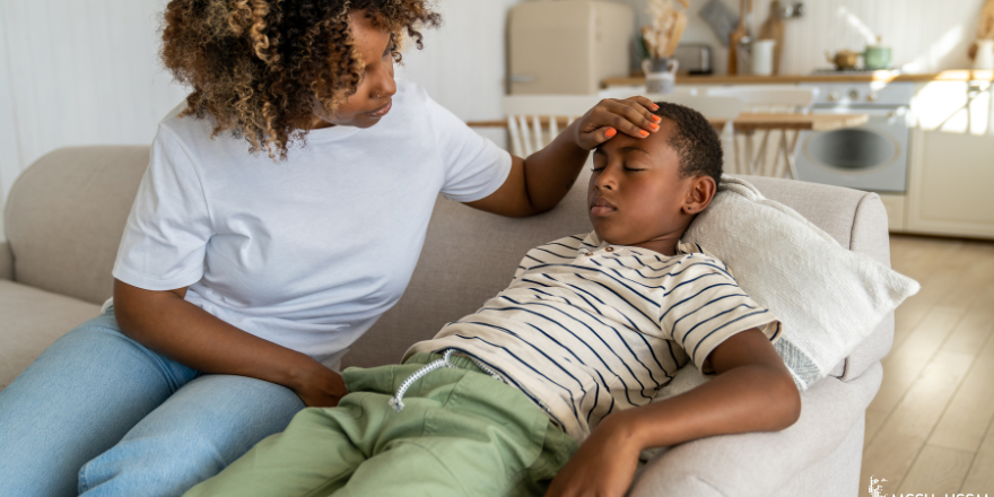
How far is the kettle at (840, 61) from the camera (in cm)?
416.4
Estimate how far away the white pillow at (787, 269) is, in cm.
95.6
